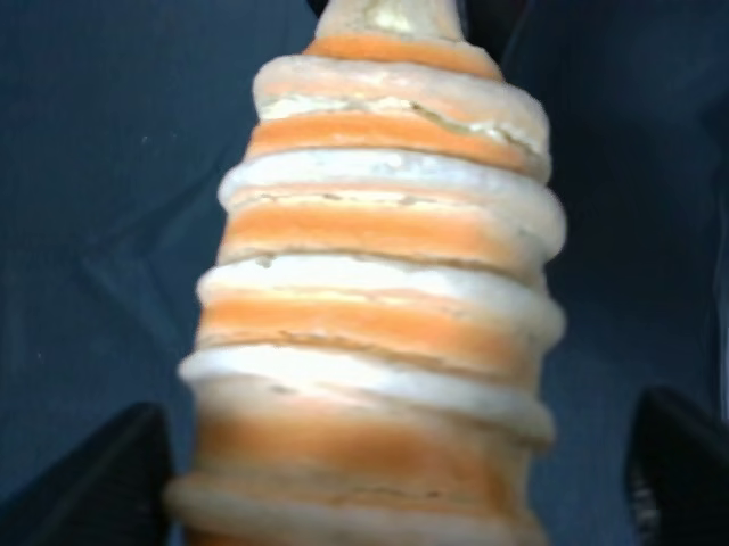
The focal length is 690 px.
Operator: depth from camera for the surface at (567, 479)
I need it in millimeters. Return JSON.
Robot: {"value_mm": 295}
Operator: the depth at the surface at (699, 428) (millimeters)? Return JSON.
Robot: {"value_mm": 110}
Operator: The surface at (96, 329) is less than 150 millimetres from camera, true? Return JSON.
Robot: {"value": false}
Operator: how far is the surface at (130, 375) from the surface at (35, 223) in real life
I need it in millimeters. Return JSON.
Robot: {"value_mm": 91}
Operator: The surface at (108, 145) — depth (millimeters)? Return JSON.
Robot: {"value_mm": 343}
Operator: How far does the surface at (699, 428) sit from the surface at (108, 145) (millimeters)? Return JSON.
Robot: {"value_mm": 308}
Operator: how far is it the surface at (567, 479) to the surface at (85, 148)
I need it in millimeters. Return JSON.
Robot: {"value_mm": 274}
